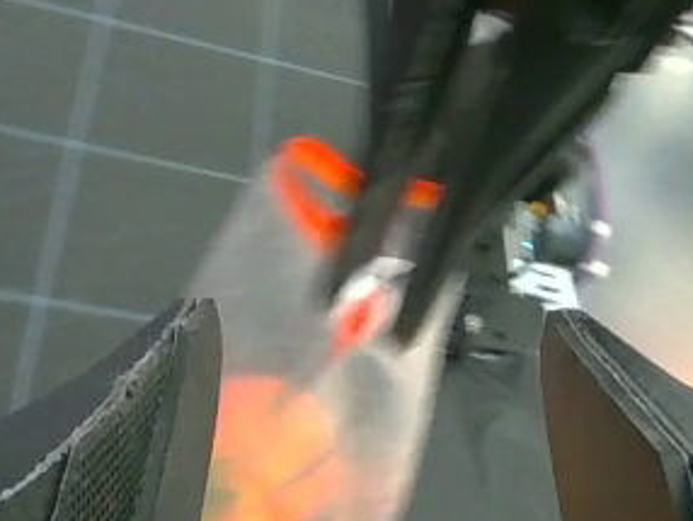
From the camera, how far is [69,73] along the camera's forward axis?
580 mm

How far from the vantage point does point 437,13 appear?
0.510ft

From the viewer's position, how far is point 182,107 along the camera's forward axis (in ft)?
1.95

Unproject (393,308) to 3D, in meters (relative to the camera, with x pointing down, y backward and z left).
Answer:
(0.009, -0.188, -0.009)

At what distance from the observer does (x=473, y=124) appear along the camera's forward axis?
0.16 m

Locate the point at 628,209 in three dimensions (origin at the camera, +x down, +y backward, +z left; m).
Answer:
(-0.037, -0.673, -0.203)

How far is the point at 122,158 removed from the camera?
56.0cm

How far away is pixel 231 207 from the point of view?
22.36 inches

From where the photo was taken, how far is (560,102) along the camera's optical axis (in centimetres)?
15.7

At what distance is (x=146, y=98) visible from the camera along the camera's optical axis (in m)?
0.59

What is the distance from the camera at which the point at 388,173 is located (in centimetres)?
17.4

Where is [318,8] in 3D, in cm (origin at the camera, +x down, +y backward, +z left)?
(-18.4, -68.6, 2.0)
